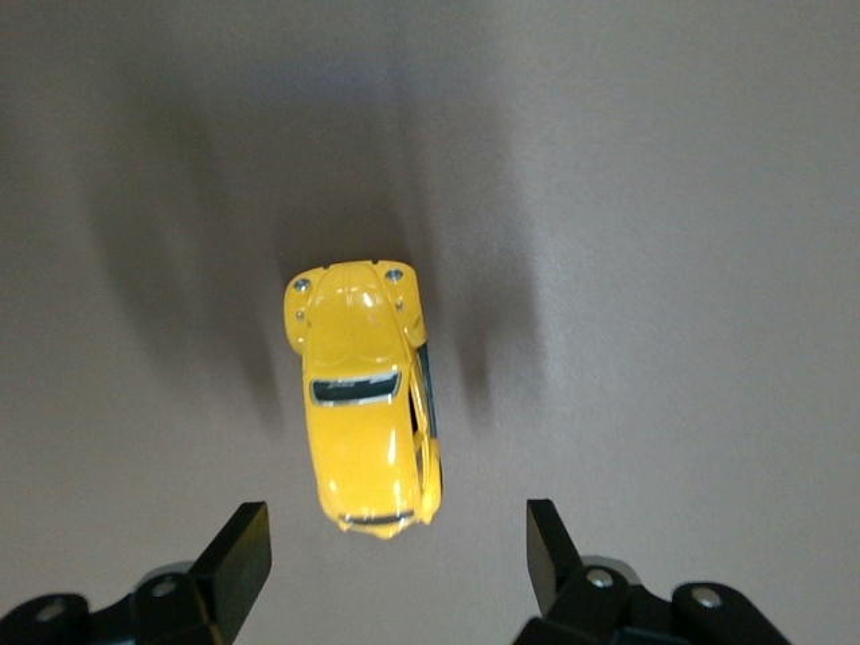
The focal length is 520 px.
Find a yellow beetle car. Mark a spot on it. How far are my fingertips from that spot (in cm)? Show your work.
Where the fingertips would meet: pixel (398, 513), depth ≈ 16.4 cm
Yellow beetle car: pixel (354, 319), depth ≈ 16.7 cm
Forward = object depth - fingertip depth = 16.7 - 16.4 = 0.3 cm
Right of the fingertips ≈ -1.4 cm
Down from the fingertips ≈ -6.2 cm
Straight-line distance = sqrt(forward^2 + right^2 + down^2) = sqrt(0.3^2 + (-1.4)^2 + (-6.2)^2) = 6.4 cm
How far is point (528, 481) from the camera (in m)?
0.210
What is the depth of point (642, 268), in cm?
18.5
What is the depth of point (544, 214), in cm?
18.1
